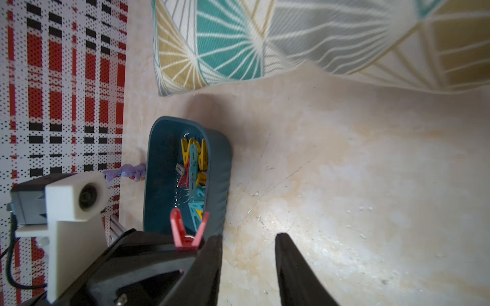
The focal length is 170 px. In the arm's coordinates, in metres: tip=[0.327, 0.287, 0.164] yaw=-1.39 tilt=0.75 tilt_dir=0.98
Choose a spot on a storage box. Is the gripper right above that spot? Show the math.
Storage box: pixel (159, 159)
Going straight down, the gripper lands at: (316, 197)
Error right in the image ≈ -0.280 m
Error up in the image ≈ 0.042 m
Image right, in the arm's axes = (cos(yaw), sin(yaw)) = (cos(-1.39), sin(-1.39)) = (0.180, -0.984)
Image up, in the arm's axes = (-sin(yaw), cos(yaw)) = (0.984, 0.180)
Move = error right × image right + error up × image up = -0.280 × (0.180, -0.984) + 0.042 × (0.984, 0.180) = (-0.009, 0.283) m
Goal = tip + move = (0.327, 0.287) + (-0.009, 0.283) = (0.318, 0.570) m
Distance to move = √((-0.009)² + 0.283²) = 0.283 m
Lined up (within 0.02 m)? 0.283 ≥ 0.02, so no
